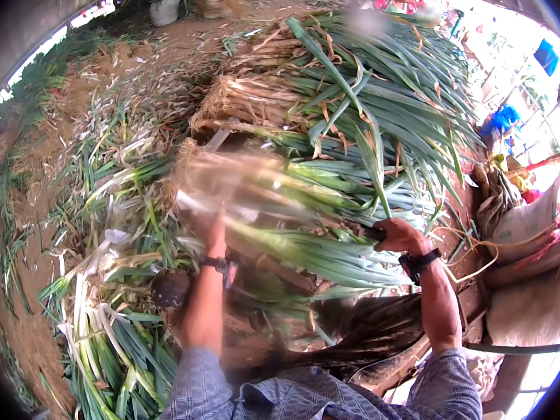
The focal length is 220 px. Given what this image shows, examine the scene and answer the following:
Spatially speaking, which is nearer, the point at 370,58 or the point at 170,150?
the point at 370,58

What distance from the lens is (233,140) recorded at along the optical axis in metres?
1.14

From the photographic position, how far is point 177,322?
1.210 ft

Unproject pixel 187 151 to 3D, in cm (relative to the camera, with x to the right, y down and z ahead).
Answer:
(-29.2, -18.2, 61.4)

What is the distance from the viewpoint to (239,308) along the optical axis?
0.70 m

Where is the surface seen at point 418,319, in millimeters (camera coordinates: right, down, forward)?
(302, 243, 352)

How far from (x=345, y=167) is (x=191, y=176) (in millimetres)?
474

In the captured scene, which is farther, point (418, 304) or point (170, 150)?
point (170, 150)

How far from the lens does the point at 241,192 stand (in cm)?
63.3

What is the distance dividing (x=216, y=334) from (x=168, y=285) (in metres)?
0.14

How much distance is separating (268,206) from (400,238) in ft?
1.21

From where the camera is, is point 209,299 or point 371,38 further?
point 371,38

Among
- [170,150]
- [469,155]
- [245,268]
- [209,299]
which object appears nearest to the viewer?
[209,299]

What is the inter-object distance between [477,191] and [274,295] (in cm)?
141.4

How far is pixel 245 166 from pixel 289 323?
0.60 m

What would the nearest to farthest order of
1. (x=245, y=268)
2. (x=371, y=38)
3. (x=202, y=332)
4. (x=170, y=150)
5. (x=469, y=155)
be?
1. (x=202, y=332)
2. (x=371, y=38)
3. (x=245, y=268)
4. (x=170, y=150)
5. (x=469, y=155)

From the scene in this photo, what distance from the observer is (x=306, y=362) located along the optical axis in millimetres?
419

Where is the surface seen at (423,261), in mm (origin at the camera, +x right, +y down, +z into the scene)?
(295, 108, 361)

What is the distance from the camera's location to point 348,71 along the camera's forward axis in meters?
0.55

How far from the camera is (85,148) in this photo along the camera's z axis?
915 millimetres

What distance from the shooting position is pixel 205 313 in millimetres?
368

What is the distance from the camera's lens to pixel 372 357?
1.184ft

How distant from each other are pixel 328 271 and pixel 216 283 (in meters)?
0.28
